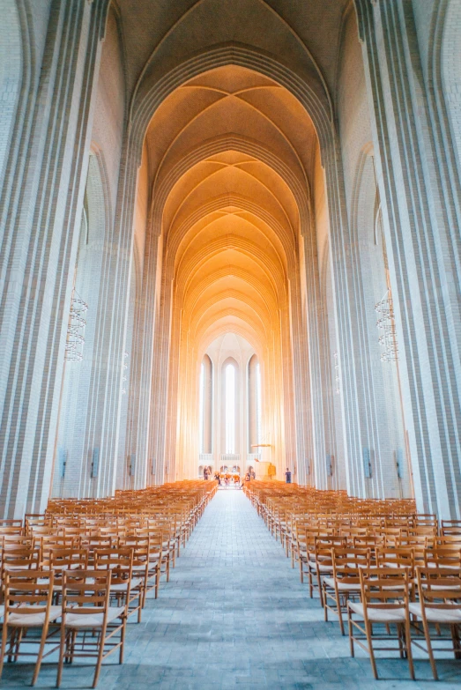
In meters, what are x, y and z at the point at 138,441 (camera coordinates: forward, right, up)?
(21.05, -4.36, -4.61)

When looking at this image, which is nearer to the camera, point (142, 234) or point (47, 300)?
point (47, 300)

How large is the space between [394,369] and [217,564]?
10.3 meters

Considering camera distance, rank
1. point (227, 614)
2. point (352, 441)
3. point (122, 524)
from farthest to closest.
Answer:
1. point (352, 441)
2. point (122, 524)
3. point (227, 614)

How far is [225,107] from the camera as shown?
21969 mm

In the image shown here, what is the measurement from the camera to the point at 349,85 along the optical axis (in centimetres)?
1616

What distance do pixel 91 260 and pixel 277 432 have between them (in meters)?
24.4

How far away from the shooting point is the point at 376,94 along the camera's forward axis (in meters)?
11.4

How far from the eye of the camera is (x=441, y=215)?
29.8 feet

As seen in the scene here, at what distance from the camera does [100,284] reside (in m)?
15.6

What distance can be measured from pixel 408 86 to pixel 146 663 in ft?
38.6

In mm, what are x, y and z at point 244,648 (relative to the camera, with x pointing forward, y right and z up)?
(4094, 130, -2804)

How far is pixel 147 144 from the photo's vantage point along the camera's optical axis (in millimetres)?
21672

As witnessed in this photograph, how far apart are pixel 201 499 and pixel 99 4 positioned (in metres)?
16.6

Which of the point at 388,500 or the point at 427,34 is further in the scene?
the point at 388,500

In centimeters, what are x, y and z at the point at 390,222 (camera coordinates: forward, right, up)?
(1014, 365, 281)

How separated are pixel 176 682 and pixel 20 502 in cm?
580

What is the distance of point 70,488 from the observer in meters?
13.8

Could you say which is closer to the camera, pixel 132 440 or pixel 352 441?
pixel 352 441

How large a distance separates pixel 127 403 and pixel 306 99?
15.6m

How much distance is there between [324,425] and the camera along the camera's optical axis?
20.6 metres

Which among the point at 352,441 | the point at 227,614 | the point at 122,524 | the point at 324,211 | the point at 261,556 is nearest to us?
the point at 227,614

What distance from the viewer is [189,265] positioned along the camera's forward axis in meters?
33.1
